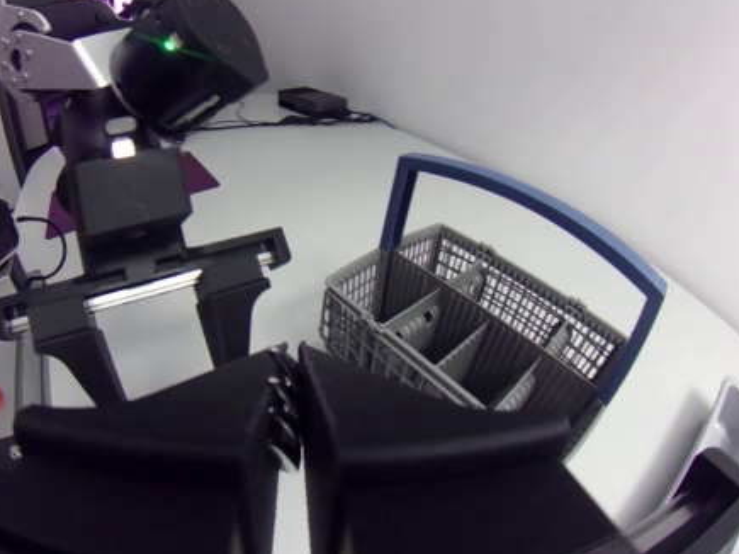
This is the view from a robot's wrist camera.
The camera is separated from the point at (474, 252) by 0.370 meters.
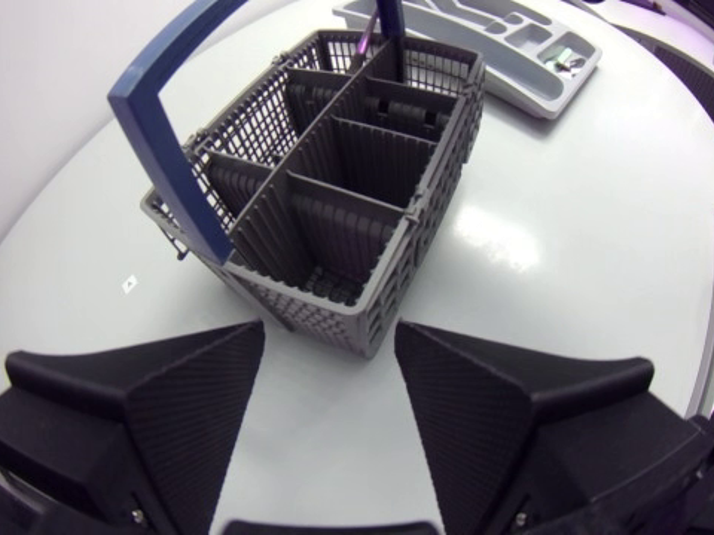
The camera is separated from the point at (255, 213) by 0.185 meters.
